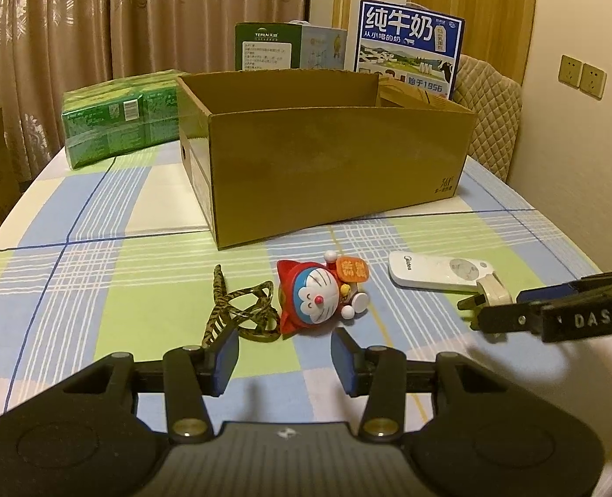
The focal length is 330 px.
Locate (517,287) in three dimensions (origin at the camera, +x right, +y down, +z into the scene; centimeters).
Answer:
(22.7, 4.0, 29.6)

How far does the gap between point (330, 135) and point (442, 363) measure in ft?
0.768

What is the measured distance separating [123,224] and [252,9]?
51.44 inches

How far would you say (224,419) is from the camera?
175 mm

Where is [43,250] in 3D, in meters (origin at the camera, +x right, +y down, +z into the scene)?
(-0.284, 0.001, 0.271)

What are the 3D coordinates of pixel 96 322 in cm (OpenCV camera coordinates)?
(-16.5, 5.9, 21.6)

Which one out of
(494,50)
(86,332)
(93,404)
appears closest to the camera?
(93,404)

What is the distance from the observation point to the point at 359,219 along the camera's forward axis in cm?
36.7

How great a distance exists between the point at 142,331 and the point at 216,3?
4.782 ft

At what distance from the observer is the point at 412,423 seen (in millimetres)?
179

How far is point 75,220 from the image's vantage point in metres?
0.318

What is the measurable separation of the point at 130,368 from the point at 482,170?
63.4 centimetres

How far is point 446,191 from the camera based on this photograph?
0.420 meters

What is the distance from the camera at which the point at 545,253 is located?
352mm

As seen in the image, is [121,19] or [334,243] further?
[121,19]

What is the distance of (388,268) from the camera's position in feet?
1.000

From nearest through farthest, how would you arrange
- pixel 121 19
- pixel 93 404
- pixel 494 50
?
1. pixel 93 404
2. pixel 494 50
3. pixel 121 19

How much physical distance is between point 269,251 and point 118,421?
0.258 meters

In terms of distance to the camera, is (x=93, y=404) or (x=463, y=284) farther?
(x=463, y=284)

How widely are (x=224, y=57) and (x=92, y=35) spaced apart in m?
0.650

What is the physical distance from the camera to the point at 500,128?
812 millimetres

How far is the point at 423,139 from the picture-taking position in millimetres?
335

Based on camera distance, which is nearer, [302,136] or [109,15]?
[302,136]
